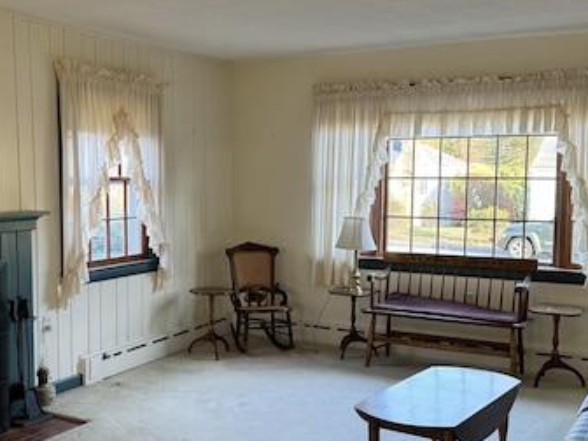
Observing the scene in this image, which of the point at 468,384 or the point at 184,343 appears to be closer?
the point at 468,384

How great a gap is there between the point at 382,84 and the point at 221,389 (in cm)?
280

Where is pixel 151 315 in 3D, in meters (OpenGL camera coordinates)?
(-1.16, -0.77, -6.12)

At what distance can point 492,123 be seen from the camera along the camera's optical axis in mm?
6083

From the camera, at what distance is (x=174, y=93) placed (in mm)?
6302

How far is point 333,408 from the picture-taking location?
5.04 metres

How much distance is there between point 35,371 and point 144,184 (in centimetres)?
167

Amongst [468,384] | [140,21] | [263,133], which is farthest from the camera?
[263,133]

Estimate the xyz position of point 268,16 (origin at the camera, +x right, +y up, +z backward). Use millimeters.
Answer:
(-168, 1293, -4916)

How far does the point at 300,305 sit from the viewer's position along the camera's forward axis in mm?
6959

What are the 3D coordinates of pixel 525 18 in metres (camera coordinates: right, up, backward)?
(1.50, 1.32, -5.25)

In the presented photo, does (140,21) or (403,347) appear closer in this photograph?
(140,21)

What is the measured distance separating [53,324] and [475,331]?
331cm

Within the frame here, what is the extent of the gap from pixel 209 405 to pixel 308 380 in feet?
3.08

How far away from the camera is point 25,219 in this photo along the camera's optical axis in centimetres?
466

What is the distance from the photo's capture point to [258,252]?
686 cm

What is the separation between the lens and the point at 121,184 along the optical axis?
19.1ft

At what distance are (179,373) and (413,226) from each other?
2.33 meters

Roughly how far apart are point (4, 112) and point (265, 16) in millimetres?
1756

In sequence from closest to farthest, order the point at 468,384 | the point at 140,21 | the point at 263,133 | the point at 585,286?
the point at 468,384 → the point at 140,21 → the point at 585,286 → the point at 263,133

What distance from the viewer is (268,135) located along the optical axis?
6985 mm

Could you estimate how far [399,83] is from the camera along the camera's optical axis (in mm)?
6394

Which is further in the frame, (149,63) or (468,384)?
(149,63)
